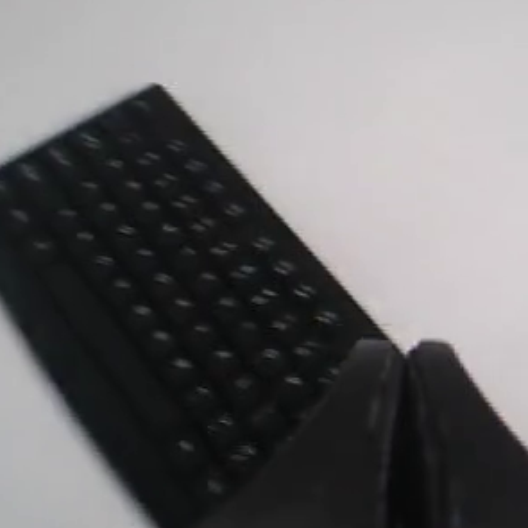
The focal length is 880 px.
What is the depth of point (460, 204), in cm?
54.1
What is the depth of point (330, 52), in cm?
60.6
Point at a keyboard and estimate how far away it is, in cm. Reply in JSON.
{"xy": [190, 330], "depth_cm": 45.7}
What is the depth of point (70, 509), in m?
0.424
